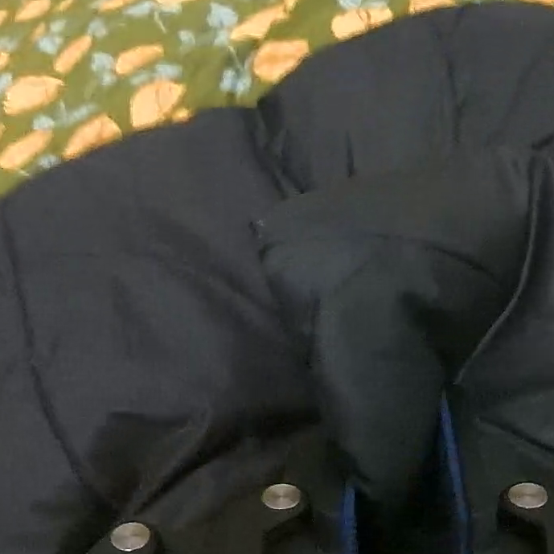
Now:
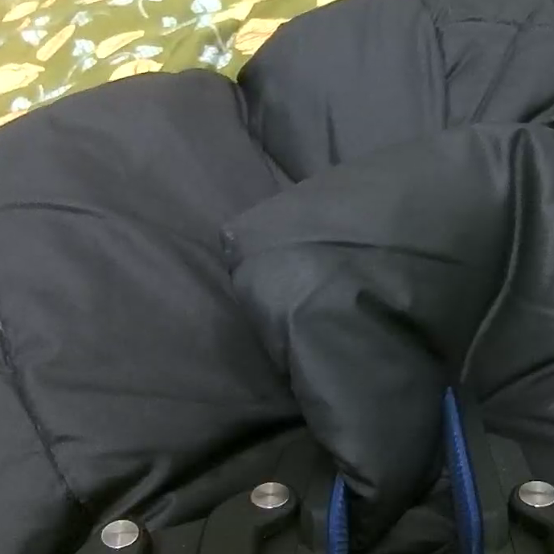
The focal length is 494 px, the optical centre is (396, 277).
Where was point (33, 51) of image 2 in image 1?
[51, 62]
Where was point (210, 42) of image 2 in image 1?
[228, 65]
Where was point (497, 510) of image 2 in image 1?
on the gripper
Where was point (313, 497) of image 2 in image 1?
on the gripper
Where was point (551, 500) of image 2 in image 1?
on the gripper
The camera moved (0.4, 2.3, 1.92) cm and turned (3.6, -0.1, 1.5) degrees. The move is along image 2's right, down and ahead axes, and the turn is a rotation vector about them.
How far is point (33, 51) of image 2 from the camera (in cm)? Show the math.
In image 1: (51, 62)
Lens distortion: too large to triangulate
Estimated depth ~ 20.9 cm
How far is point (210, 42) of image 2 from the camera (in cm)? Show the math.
In image 1: (228, 65)
Lens distortion: too large to triangulate
Estimated depth ~ 20.1 cm
